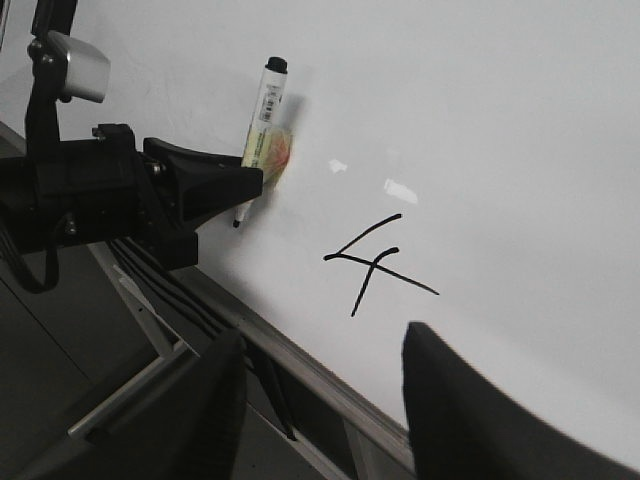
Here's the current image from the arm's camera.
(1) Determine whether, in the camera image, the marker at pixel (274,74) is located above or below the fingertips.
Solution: above
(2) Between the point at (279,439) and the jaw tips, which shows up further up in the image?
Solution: the jaw tips
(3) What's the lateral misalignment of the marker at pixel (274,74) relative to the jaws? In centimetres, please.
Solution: left by 2.9 centimetres
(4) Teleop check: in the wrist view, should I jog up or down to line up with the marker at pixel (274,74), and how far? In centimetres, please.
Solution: up by 5.3 centimetres
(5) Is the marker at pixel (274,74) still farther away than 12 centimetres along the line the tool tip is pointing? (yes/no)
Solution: yes
